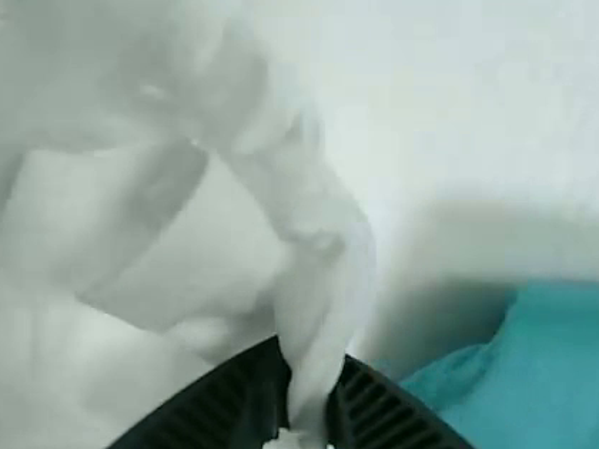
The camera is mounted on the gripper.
Q: Please tell me the depth of pixel column 84, row 197 as seen from the camera.
A. 14.4 centimeters B. 26.7 centimeters
A: A
Q: Quick one: depth of pixel column 467, row 103?
A. 13.5 centimeters B. 9.6 centimeters C. 19.1 centimeters D. 6.8 centimeters
A: A
Q: How far is pixel column 435, row 40 from where the picture was taken?
A. 13.2 centimeters B. 21.8 centimeters
A: A
Q: In this image, is pixel column 536, row 334 over 8 centimeters away from the camera?
A. Yes B. No
A: A
Q: Find the depth of pixel column 190, row 20.
A. 6.1 centimeters B. 13.0 centimeters
A: B
